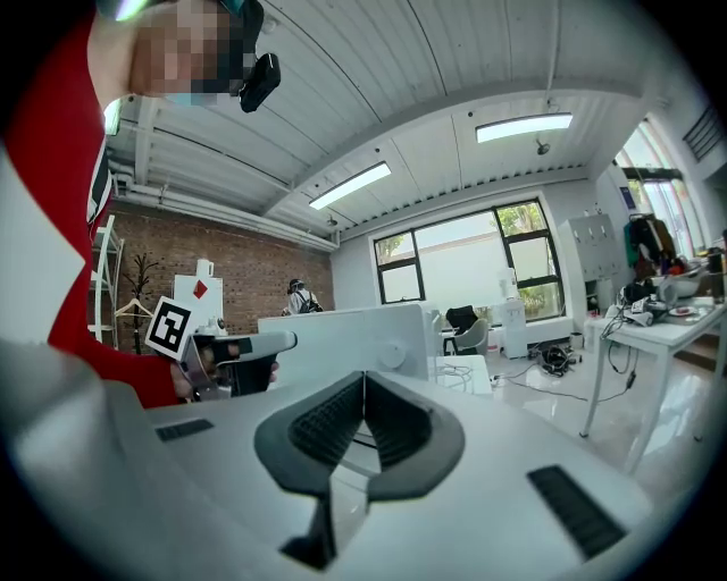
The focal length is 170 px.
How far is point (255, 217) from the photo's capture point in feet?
7.316

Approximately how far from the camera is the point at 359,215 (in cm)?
294.9

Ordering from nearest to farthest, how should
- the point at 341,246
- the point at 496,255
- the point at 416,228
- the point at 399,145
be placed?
the point at 399,145, the point at 496,255, the point at 416,228, the point at 341,246

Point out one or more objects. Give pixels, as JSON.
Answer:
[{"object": "microwave", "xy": [364, 335]}]

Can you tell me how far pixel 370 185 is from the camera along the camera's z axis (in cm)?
223.5

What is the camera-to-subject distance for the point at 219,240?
2.036 meters

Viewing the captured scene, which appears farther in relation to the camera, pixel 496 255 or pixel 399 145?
pixel 496 255

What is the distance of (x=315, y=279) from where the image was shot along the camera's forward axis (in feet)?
11.768

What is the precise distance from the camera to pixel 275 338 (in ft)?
0.628

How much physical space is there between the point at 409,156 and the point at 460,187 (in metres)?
1.122

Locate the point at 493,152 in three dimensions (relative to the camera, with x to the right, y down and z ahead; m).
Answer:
(1.661, -1.745, 1.553)

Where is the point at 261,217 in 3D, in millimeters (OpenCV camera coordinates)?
(-1653, -1135, 2414)

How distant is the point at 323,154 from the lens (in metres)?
1.648

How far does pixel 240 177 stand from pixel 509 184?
12.940 ft

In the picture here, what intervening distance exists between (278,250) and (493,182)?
390.1 centimetres

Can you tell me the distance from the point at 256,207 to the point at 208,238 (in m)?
0.875

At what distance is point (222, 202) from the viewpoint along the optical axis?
1.991 meters
